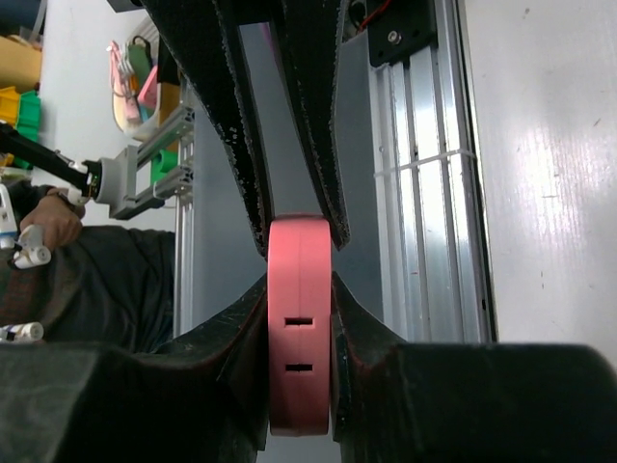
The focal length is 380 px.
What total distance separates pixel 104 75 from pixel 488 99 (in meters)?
1.64

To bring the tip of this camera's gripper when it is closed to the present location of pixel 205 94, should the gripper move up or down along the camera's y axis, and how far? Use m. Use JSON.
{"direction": "up", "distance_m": 0.049}

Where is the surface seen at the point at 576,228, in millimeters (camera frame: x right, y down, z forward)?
(170, -1, 244)

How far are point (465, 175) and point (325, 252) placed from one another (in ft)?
0.79

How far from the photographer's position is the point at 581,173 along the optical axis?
0.803ft

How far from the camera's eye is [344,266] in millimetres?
395

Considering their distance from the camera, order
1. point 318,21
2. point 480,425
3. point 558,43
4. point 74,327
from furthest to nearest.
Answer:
point 74,327
point 558,43
point 318,21
point 480,425

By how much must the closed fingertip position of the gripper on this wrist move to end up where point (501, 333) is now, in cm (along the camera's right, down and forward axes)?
(14.0, 5.7, 12.4)

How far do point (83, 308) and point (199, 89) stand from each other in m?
0.93

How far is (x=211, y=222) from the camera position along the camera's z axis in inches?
24.80

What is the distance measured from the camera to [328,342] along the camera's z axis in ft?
0.32

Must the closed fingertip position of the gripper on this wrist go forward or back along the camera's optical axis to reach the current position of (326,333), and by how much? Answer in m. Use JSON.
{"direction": "back", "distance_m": 0.051}

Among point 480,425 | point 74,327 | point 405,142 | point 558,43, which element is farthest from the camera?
point 74,327

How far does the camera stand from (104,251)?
922 millimetres

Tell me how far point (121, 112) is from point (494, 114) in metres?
1.26

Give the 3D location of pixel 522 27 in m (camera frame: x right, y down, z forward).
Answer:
(0.155, -0.152, 0.282)

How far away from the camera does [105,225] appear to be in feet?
3.28

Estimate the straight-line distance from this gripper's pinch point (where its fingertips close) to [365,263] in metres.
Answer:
0.23

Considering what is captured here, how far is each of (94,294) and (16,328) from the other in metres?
0.15

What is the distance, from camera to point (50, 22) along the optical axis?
2.13 metres

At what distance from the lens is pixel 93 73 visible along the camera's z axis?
5.227 feet

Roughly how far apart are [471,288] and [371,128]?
0.604 feet

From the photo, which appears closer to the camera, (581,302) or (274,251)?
(274,251)

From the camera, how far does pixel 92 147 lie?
1.50 m

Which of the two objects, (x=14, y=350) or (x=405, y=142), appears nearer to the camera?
(x=14, y=350)

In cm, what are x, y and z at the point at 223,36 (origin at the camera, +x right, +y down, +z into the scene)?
(-1.9, -4.0, 7.9)

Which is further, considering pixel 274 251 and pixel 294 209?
pixel 294 209
